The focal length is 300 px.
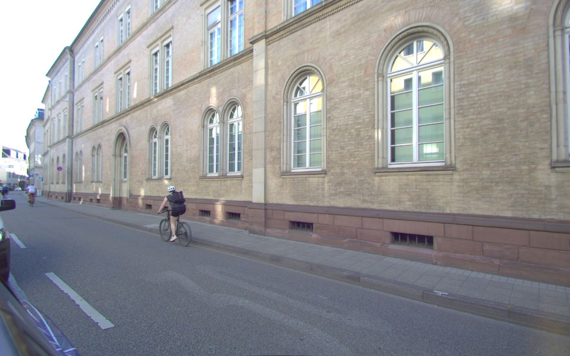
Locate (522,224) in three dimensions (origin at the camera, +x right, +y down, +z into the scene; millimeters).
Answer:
(3799, 731, 4657)

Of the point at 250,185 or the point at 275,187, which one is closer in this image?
the point at 275,187

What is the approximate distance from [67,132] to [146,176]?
17.9m

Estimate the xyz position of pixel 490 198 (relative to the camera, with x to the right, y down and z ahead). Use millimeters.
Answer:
(3559, 363, 5023)

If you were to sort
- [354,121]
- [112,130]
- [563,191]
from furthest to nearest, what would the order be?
[112,130]
[354,121]
[563,191]

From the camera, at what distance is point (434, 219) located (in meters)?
5.53

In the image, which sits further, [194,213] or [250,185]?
[250,185]

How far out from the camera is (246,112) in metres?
10.1

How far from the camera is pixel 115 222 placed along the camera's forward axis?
12758mm

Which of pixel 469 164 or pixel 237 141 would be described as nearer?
pixel 469 164

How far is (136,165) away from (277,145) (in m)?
11.5

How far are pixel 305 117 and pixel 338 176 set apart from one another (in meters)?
2.48

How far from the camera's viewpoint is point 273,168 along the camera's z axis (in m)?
8.66

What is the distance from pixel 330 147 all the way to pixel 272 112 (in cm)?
236

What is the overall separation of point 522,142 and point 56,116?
3869 cm

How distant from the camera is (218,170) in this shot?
1113 centimetres

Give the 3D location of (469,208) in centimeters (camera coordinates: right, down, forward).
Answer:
(334, 54, 524)

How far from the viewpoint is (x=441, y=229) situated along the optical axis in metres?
5.44

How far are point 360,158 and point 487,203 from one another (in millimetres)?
2560

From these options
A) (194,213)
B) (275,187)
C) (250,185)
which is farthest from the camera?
(250,185)

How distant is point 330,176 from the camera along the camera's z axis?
7.29 m

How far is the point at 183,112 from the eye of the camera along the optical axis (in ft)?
43.0

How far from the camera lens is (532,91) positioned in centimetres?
468
